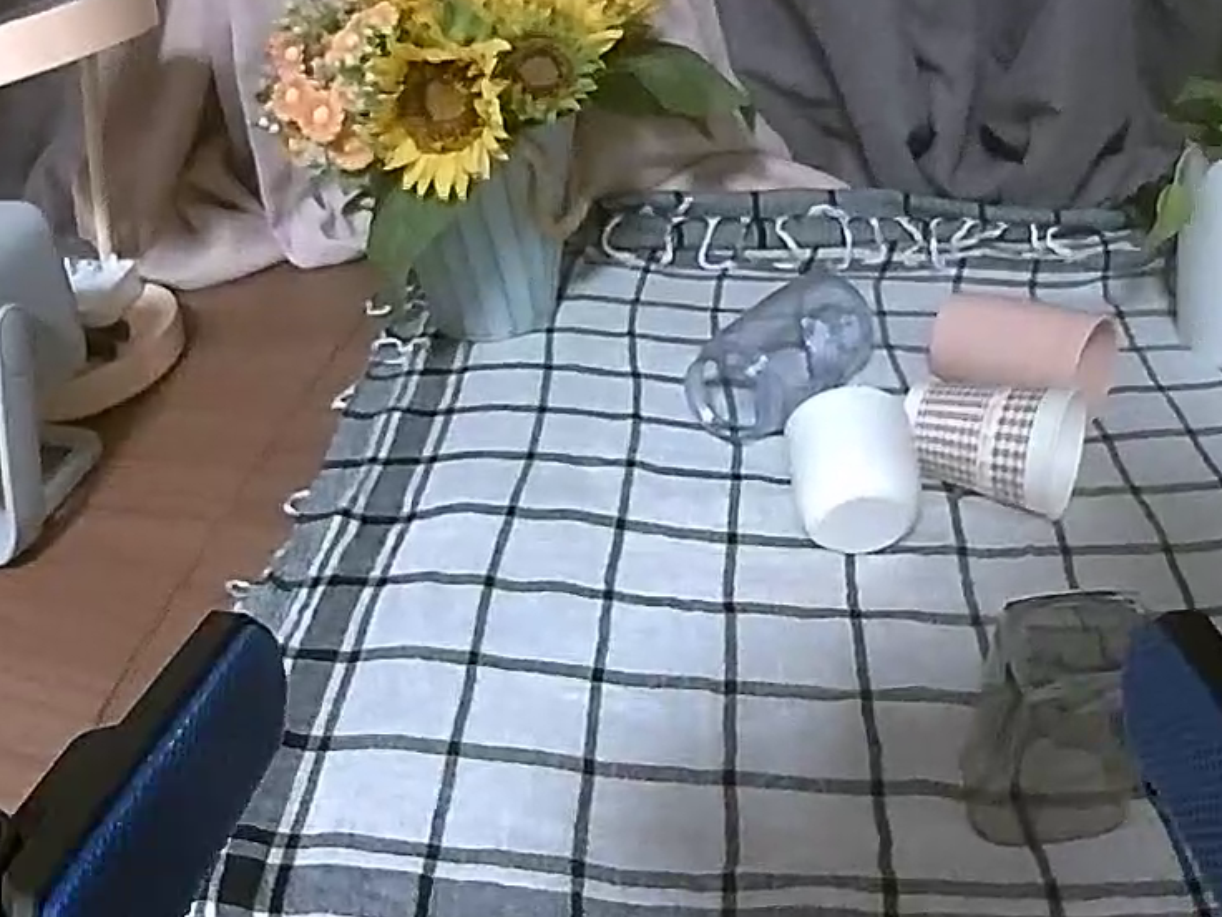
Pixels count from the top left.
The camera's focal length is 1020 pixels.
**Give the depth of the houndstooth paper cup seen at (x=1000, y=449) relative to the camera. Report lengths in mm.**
510 mm.

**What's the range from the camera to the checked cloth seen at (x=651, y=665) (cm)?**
44.6 cm.

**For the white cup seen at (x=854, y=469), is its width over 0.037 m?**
Yep.

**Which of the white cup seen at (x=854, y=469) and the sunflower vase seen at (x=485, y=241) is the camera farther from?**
The sunflower vase.

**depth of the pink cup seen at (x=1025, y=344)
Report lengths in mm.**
588 mm.

